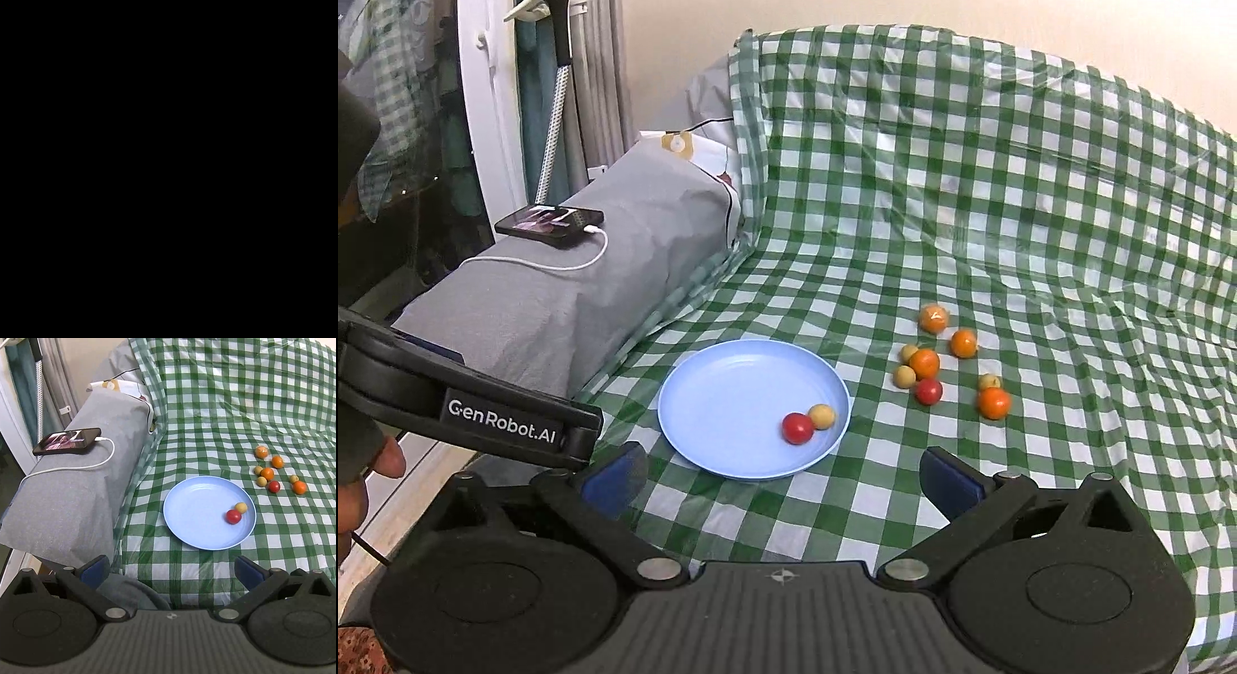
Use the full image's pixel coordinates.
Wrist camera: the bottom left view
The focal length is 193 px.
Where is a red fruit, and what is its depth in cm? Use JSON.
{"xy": [233, 516], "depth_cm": 38.2}
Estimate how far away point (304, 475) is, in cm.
48.1
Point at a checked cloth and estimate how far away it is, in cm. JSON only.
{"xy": [282, 402], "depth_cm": 57.9}
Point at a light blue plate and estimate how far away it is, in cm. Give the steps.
Pixel: (194, 524)
Endpoints: (163, 508), (256, 518)
Span in pixels = √((256 − 163)² + (518 − 508)²) = 94 px
Actual span ≈ 19.8 cm
Distance = focal length × actual span ÷ span in pixels = 193 × 19.8 ÷ 94 = 40.7 cm
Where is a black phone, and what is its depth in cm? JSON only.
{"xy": [68, 441], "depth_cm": 33.0}
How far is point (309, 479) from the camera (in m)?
0.467
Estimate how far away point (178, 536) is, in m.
0.356
